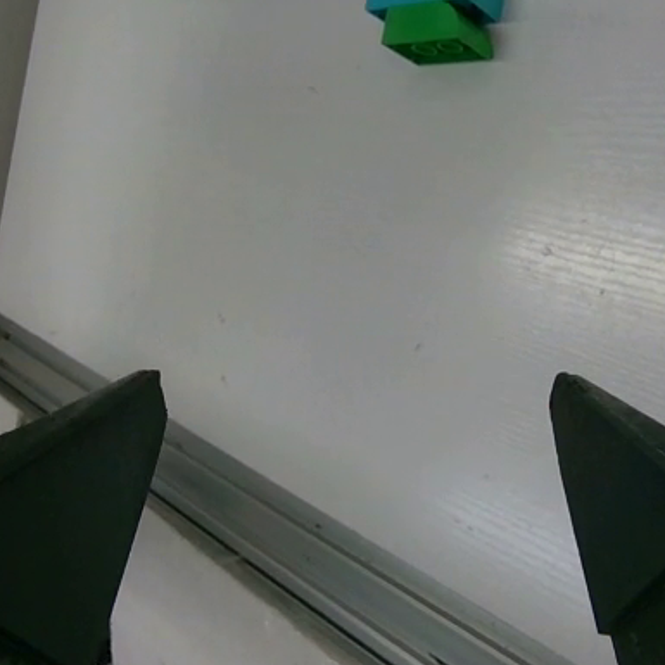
hey, in this photo is the metal rail at 332,558 on the left or right side of the green lego at 439,37? Left
The metal rail at 332,558 is the goal: which vertical direction on screen gets the green lego at 439,37 there? Down
